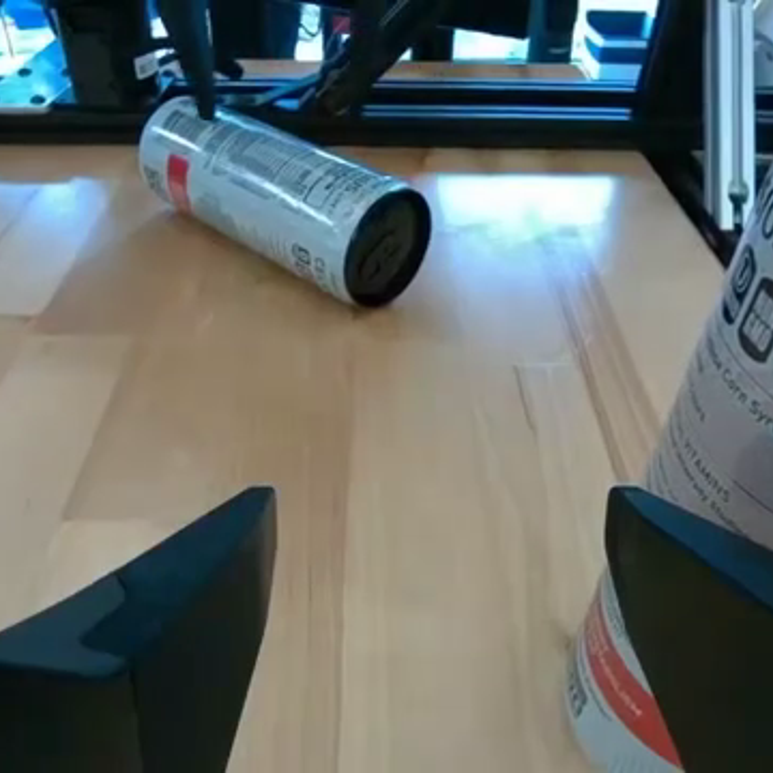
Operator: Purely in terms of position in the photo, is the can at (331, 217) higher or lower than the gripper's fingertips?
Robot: The can at (331, 217) is higher in the photo.
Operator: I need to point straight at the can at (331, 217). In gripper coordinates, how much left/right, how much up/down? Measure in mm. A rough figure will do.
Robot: It's 28 mm left and 26 mm up in the gripper's frame.
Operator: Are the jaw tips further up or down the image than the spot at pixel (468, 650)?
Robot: The jaw tips are further up in the image.
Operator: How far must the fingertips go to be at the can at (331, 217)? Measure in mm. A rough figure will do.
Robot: 200 mm in a straight line.
